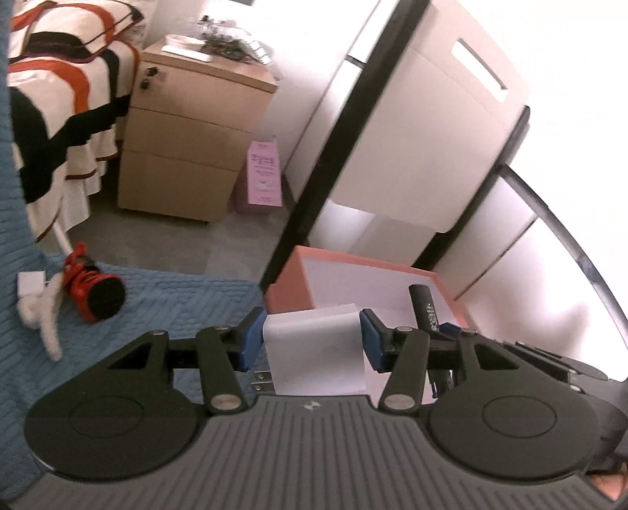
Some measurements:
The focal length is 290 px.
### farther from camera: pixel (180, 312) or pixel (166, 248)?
Pixel (166, 248).

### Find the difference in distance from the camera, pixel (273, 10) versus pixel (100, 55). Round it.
~41 centimeters.

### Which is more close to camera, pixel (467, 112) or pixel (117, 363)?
Pixel (117, 363).

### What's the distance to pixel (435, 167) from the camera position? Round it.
~42 centimeters.

